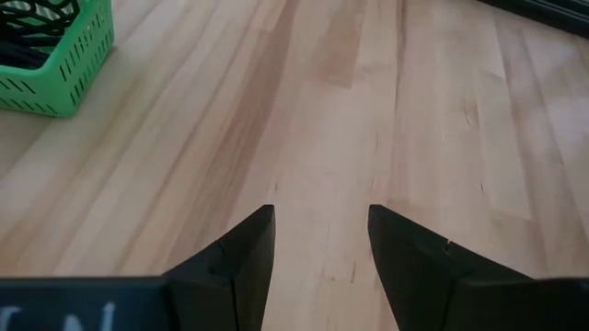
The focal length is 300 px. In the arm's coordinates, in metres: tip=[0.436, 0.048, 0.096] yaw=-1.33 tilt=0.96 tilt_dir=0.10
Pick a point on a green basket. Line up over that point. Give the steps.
Green basket: at (46, 90)
Spot straight below the gripper: (284, 282)
Gap right in the image ≈ -0.153 m
Gap up in the image ≈ 0.091 m
Image right, in the arm's axes = (cos(yaw), sin(yaw)) = (cos(-1.33), sin(-1.33)) = (0.238, -0.971)
Image up, in the arm's axes = (-sin(yaw), cos(yaw)) = (0.971, 0.238)
Move = gap right * image right + gap up * image up = -0.153 * (0.238, -0.971) + 0.091 * (0.971, 0.238) = (0.052, 0.170) m
Target = tip + move = (0.436, 0.048) + (0.052, 0.170) = (0.488, 0.218) m
Distance to move = sqrt(0.052^2 + 0.170^2) = 0.178 m
Lined up already (within 0.02 m)? 0.178 >= 0.02, so no
